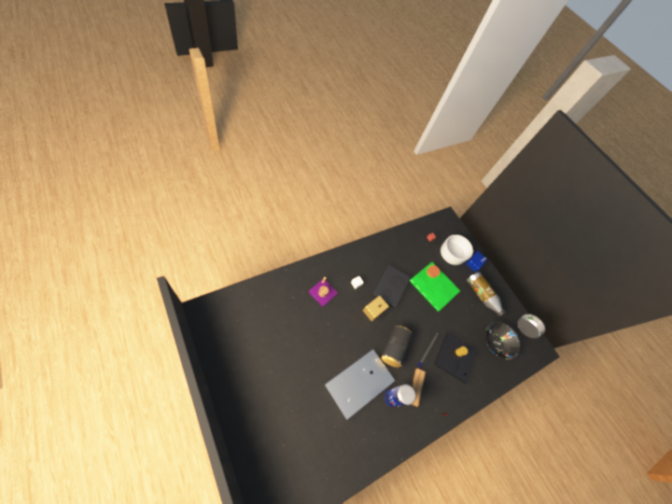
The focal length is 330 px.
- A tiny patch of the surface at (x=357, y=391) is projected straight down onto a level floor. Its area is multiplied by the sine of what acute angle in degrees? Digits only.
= 90
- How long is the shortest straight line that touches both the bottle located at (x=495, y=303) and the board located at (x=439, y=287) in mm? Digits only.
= 49
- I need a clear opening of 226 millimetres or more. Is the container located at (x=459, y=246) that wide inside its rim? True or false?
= false
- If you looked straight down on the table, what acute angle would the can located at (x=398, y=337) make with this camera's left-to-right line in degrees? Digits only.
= 64
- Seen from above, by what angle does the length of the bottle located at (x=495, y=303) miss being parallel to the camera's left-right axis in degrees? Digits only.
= 60
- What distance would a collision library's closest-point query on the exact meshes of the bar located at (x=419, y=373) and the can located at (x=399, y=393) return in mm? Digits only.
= 27
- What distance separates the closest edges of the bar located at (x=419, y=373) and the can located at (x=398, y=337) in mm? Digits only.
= 62
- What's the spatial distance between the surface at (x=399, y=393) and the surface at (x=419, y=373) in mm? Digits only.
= 185
